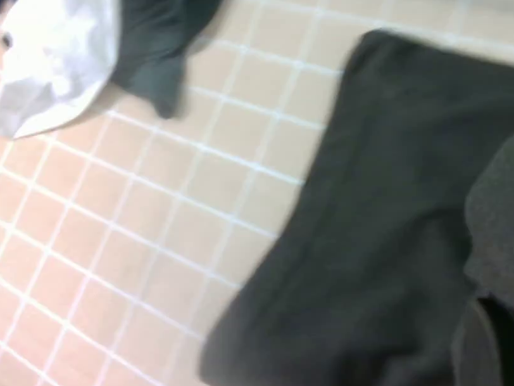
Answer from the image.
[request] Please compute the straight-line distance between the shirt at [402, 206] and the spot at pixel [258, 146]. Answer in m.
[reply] 0.104 metres
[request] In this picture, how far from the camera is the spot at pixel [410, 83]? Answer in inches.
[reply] 13.4 inches
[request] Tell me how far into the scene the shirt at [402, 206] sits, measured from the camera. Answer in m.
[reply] 0.326 metres
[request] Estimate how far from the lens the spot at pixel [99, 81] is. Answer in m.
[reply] 0.441 metres
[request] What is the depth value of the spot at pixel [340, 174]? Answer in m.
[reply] 0.348 metres
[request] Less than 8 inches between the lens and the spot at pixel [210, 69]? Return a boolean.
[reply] false
